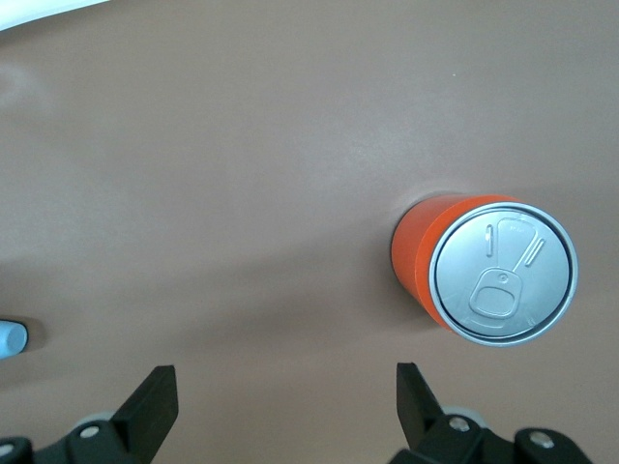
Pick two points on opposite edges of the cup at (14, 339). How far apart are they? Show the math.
True size ≈ 5.7 cm
Edge pixels: (14, 321), (14, 355)
Size in pixels = 355 - 321 = 34 px
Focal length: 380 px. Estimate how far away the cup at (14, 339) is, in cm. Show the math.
Depth = focal length · true size / size in pixels = 380 · 5.7 / 34 = 63.7 cm
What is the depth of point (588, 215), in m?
0.597
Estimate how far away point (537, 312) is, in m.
0.420
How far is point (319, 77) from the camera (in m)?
0.597
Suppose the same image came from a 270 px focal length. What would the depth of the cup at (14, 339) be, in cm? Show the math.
Depth = focal length · true size / size in pixels = 270 · 5.7 / 34 = 45.3 cm
